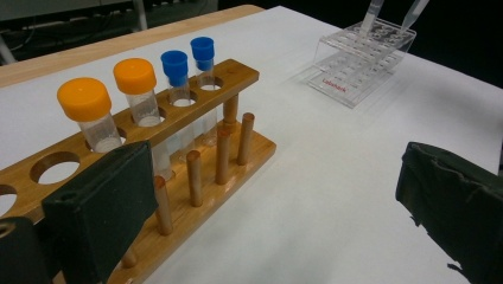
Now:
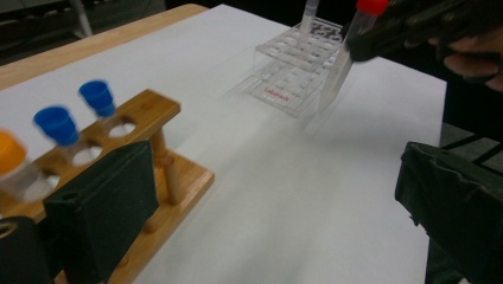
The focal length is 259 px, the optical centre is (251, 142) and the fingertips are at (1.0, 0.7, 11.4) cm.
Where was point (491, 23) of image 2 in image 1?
out of view
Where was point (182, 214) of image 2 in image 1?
[246, 175]
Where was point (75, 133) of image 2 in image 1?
[186, 76]
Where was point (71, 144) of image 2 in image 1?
[181, 86]
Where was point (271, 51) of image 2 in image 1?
[334, 43]
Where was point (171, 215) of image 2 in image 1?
[238, 173]
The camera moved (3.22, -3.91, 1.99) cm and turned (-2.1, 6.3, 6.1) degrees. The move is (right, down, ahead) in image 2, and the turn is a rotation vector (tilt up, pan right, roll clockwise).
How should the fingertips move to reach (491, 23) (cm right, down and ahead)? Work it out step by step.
Match in image 1: out of view, so can't triangulate
Estimated depth: about 17.0 cm
Right of the camera: about 15.9 cm
Down from the camera: about -7.9 cm
From the fingertips = (right, down, depth) - fingertips = (15.9, -7.9, 17.0) - (1.0, 0.7, 11.4) = (14.9, -8.6, 5.6) cm
Would the fingertips close on that exact spot? no
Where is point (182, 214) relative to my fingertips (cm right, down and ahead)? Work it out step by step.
Match in image 1: (246, 175)
Lens distortion: small
With the camera's turn undone = (246, 175) rotated by (2.1, -6.3, -6.1) degrees = (221, 167)
Parallax in y = 167 - 214 = -47 px
Pixels from centre = 167 - 142 = 25 px
Depth = (focal length * move down - pixels from centre * move ahead) / parallax = (259 * (-3.91) - 25 * 1.99) / (-47) = (-1012.69 - 49.75) / (-47) = -1062.44 / (-47) = 22.6 cm
Right of the camera = (x - centre x) * depth / focal length = (182 - 251) * 22.6 / 259 = -6.0 cm
Down from the camera = (y - centre y) * depth / focal length = (214 - 142) * 22.6 / 259 = 6.3 cm
From the fingertips = (right, down, depth) - fingertips = (-6.0, 6.3, 22.6) - (1.0, 0.7, 11.4) = (-7.0, 5.6, 11.2) cm
Would the fingertips close on that exact spot? no
